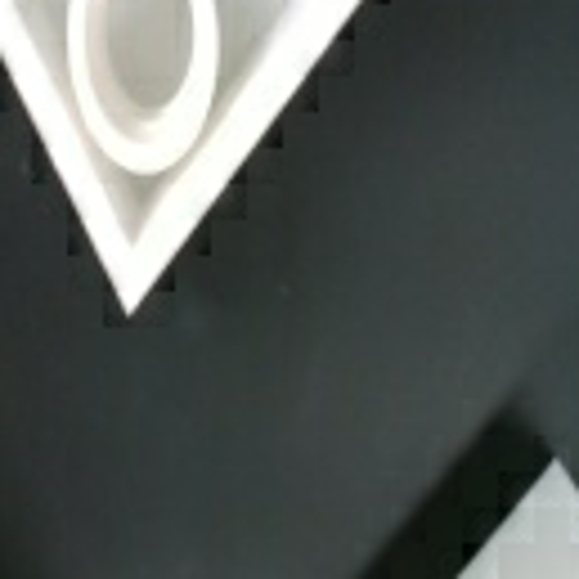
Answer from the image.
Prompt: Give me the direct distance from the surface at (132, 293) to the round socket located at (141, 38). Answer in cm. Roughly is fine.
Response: 4cm

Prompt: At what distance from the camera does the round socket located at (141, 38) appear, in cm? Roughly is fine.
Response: 17cm

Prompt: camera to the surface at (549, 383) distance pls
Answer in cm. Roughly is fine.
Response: 21cm

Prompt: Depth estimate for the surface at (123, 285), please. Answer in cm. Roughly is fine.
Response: 16cm

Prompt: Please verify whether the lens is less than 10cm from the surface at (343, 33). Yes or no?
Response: no

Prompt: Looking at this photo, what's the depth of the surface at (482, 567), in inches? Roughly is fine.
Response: 8in

